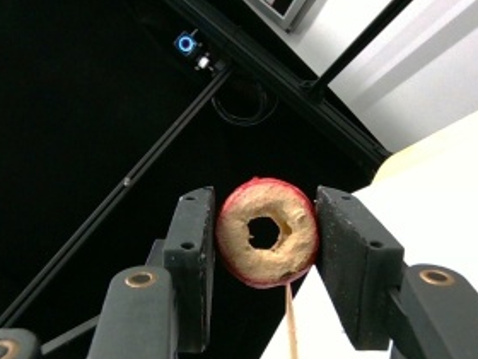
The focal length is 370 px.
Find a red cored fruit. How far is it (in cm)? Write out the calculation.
Location: (267, 199)
Endpoints: (257, 178), (276, 284)
Size in pixels = sqrt((276 - 257)**2 + (284 - 178)**2) = 108 px
Actual size ~ 3.1 cm
Depth = focal length * actual size / size in pixels = 370 * 3.1 / 108 = 10.6 cm
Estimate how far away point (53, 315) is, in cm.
110.9
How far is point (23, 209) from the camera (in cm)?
114.6
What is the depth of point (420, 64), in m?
1.45
